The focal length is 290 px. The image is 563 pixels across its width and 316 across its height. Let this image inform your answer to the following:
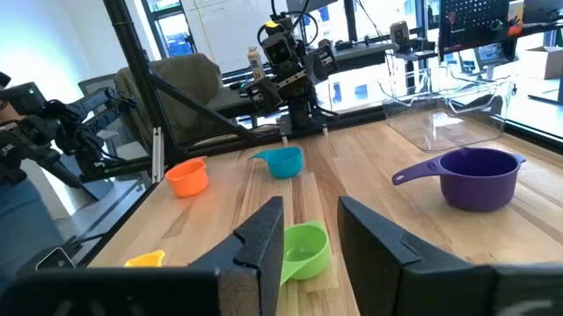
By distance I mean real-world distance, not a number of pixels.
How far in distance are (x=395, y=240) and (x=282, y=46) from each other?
54.7 cm

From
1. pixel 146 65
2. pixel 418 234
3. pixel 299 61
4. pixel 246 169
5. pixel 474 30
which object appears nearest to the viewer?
pixel 418 234

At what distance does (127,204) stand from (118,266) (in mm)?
234

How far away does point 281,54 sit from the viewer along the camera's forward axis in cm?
56.7

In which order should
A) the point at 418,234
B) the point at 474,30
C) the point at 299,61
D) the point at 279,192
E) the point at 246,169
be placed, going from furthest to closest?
the point at 474,30, the point at 246,169, the point at 299,61, the point at 279,192, the point at 418,234

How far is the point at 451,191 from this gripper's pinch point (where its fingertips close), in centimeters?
32.2

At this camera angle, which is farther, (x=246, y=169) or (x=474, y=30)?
(x=474, y=30)

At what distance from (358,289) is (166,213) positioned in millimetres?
509

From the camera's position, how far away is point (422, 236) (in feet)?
1.100

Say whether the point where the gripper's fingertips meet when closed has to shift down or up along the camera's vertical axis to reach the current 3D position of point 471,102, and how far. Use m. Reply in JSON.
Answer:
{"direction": "up", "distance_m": 0.121}

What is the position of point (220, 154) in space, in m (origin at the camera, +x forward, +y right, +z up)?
(0.773, -0.180, 0.010)

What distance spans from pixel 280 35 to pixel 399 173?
1.140 ft

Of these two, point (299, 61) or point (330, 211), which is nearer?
point (330, 211)

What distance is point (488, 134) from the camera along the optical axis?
20.97 inches

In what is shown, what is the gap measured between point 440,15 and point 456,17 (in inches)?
4.81

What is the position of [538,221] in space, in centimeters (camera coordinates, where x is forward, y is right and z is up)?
(31.7, 28.1, -7.1)

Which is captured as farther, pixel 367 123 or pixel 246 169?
pixel 367 123

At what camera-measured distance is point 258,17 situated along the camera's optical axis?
119.97 inches

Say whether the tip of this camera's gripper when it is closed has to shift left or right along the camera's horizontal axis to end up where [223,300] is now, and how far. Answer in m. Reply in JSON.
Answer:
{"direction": "left", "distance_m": 0.018}

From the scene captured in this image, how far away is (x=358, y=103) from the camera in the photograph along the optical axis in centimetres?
84.6

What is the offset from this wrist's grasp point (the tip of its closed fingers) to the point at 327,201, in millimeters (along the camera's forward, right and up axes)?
(340, 53, -49)

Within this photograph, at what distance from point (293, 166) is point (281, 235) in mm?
458

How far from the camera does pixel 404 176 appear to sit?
15.05 inches

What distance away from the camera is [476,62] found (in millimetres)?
3203

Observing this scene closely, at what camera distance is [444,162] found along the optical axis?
1.256ft

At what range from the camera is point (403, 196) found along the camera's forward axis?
1.377 feet

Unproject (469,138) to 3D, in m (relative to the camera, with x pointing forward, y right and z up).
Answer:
(0.537, 0.344, 0.039)
